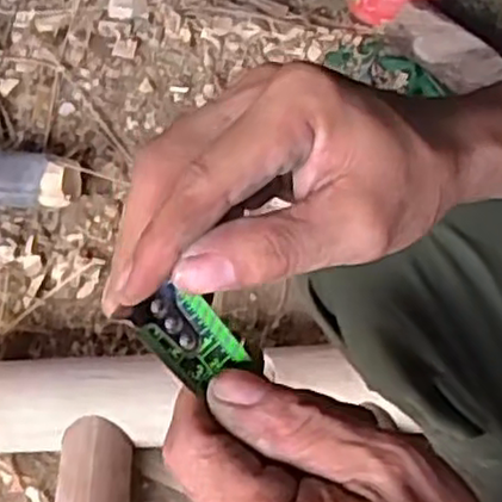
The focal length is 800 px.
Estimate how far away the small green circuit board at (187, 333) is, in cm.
26.1
